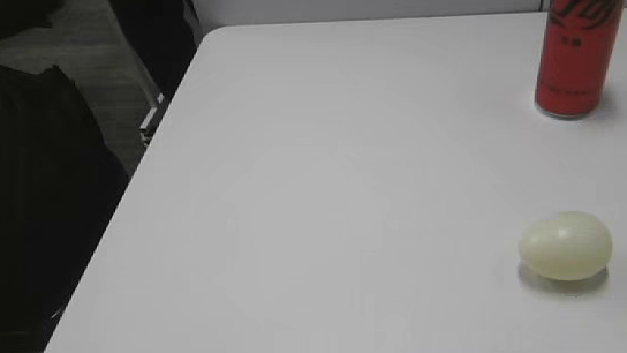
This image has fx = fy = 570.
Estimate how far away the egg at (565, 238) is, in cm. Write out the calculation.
True size ≈ 4.3 cm
Edge pixels: (563, 213), (569, 281)
Apparent size = √((569 − 563)² + (281 − 213)²) = 68 px
Depth = focal length × true size / apparent size = 570 × 4.3 / 68 = 36.0 cm
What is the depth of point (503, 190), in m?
0.440
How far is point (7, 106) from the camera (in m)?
0.840
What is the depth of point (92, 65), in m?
1.999
